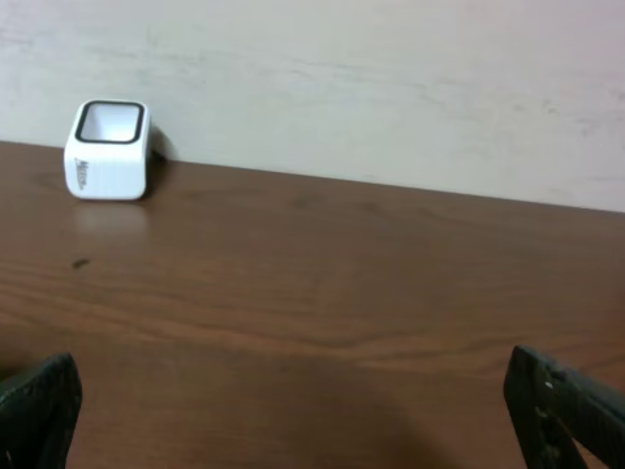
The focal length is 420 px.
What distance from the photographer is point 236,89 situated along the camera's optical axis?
0.555m

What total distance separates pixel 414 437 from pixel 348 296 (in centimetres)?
13.8

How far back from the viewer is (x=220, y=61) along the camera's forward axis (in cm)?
53.6

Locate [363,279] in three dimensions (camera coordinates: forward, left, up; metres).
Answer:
(0.414, -0.049, -0.043)

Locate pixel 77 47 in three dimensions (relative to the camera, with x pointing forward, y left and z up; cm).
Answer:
(52.7, 30.6, 24.4)

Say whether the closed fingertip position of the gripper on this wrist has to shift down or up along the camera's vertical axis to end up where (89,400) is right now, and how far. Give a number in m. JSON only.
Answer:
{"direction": "down", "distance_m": 0.072}

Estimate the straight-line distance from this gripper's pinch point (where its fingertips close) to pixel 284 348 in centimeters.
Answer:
23.6

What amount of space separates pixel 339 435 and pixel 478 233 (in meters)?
0.344

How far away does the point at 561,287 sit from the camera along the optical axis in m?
0.450

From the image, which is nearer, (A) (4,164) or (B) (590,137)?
(A) (4,164)

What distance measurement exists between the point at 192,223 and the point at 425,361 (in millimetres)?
277

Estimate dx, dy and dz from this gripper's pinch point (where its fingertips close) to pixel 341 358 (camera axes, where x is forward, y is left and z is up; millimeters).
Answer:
(229, -28, -60)

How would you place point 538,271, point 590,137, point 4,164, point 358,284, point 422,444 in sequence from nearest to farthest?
point 422,444, point 358,284, point 538,271, point 4,164, point 590,137

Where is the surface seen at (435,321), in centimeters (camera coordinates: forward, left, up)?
(37.6, -10.7, -7.6)

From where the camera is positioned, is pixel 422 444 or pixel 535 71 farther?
pixel 535 71

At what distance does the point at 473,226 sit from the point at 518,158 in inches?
5.44

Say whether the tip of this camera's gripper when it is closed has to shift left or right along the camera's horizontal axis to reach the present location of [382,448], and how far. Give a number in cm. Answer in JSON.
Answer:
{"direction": "right", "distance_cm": 4.9}

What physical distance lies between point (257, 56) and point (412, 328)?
0.383 meters

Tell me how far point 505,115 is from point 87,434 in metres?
0.578

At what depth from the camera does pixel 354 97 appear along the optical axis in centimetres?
55.9

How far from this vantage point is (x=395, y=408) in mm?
292

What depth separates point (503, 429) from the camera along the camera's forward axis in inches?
11.44

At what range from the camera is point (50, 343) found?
29.4 cm

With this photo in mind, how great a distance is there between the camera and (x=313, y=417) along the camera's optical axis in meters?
0.277

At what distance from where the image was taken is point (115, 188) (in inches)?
18.49

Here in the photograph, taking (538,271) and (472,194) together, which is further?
(472,194)

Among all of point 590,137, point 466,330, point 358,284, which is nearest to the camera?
point 466,330
